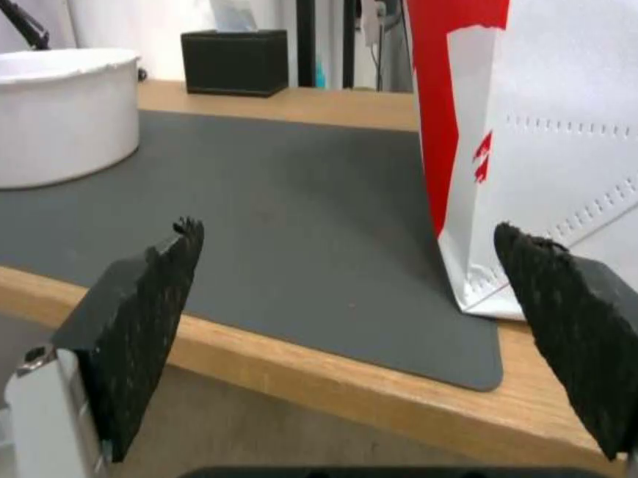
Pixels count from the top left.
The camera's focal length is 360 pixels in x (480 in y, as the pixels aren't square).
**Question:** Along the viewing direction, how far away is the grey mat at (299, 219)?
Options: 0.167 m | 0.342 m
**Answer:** 0.342 m

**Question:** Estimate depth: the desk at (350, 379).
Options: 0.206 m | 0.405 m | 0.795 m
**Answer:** 0.206 m

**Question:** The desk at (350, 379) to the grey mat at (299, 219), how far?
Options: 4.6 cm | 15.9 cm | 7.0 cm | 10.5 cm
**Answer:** 15.9 cm

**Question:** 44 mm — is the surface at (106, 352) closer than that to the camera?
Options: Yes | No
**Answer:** No

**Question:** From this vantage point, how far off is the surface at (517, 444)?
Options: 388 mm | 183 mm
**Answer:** 183 mm

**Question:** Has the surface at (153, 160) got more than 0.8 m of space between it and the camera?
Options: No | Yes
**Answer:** No

